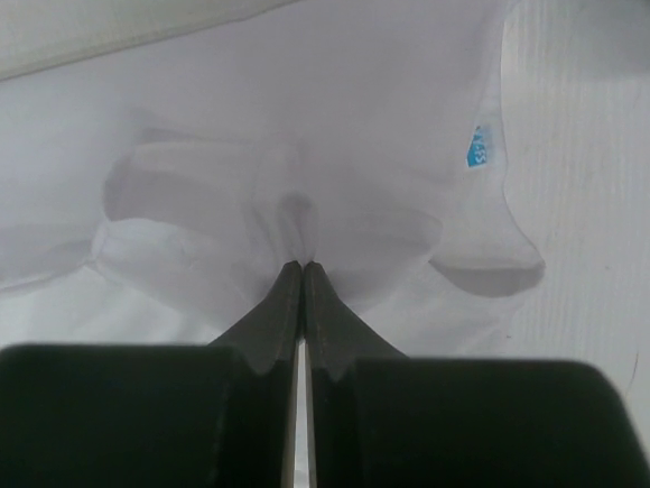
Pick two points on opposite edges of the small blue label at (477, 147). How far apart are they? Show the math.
Physical size ≈ 2.2 cm
Edge pixels: (477, 166), (478, 126)
Apparent size = √((478 - 477)² + (166 - 126)²) = 40 px
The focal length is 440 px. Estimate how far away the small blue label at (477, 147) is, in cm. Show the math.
Depth = focal length · physical size / apparent size = 440 · 2.2 / 40 = 24.2 cm
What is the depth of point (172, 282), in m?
0.284
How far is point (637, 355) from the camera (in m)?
0.300
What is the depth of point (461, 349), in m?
0.305
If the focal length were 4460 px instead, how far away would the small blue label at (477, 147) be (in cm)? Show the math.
Depth = focal length · physical size / apparent size = 4460 · 2.2 / 40 = 245.3 cm
